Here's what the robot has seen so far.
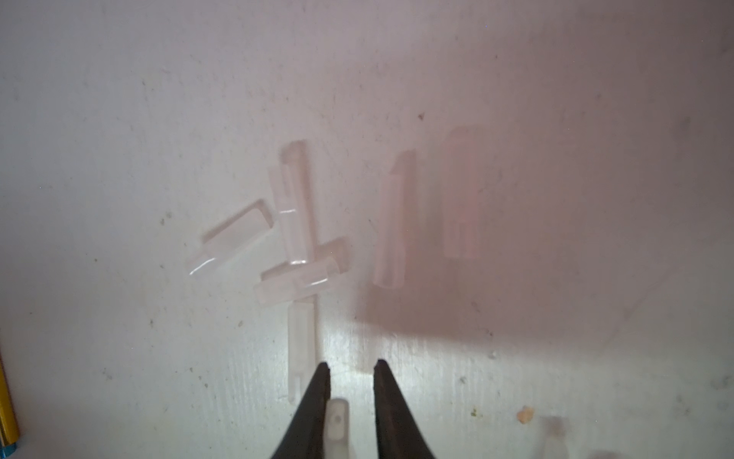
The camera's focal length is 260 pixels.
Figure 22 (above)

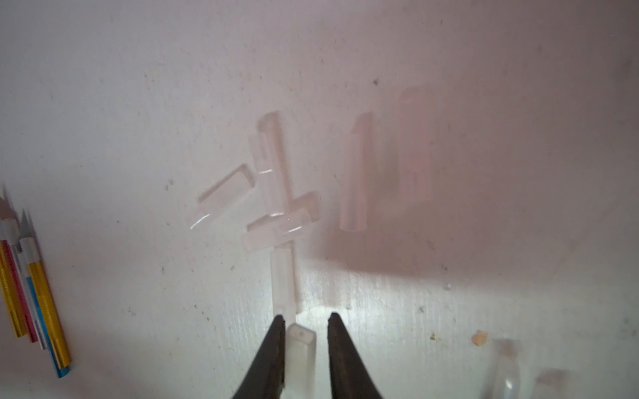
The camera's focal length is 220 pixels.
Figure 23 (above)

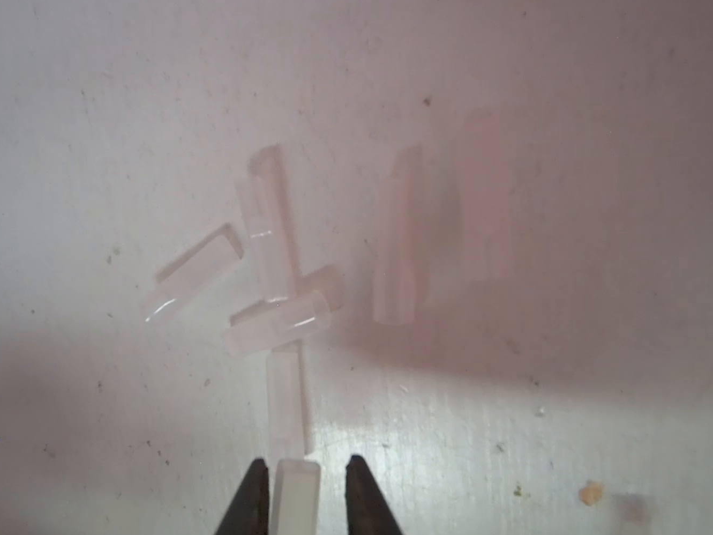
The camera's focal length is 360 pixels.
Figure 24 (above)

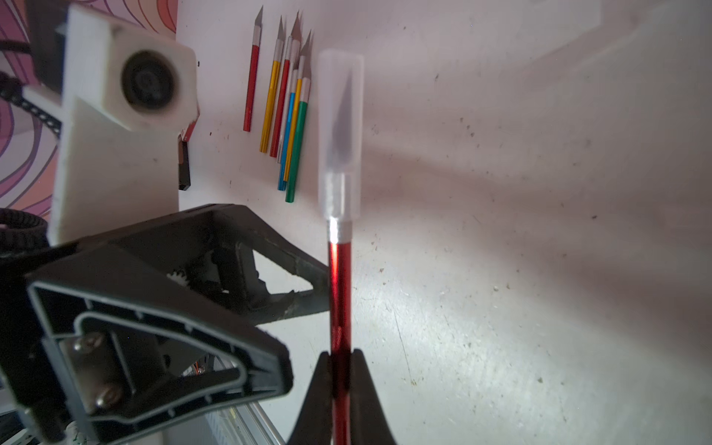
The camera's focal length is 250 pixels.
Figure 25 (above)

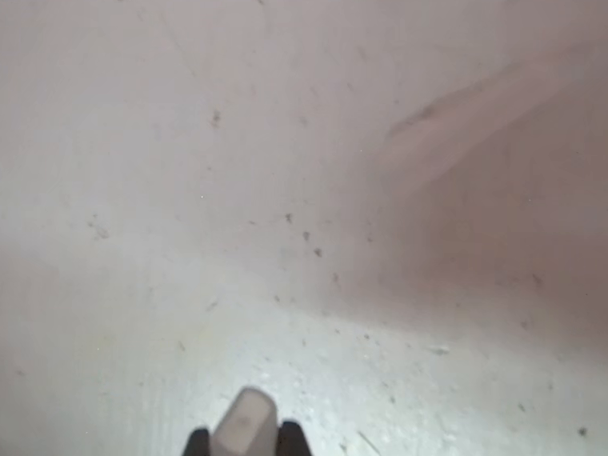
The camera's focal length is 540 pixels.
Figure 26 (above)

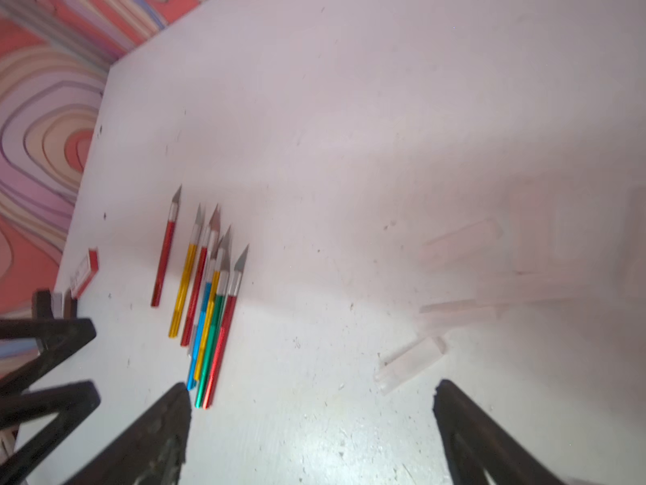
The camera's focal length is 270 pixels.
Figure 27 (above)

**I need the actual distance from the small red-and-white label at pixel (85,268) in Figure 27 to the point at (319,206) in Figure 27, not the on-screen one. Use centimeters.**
That's roughly 41.8 centimeters.

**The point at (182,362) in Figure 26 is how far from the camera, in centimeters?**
Its depth is about 16.8 centimeters.

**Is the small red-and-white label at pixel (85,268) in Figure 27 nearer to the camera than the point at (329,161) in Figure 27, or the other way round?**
The point at (329,161) in Figure 27, I think.

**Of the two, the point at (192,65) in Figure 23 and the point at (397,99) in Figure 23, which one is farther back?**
It would be the point at (192,65) in Figure 23.

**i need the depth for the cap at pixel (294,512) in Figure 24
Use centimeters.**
Its depth is about 14.1 centimeters.

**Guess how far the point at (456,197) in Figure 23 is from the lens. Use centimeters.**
10.0 centimeters or so.

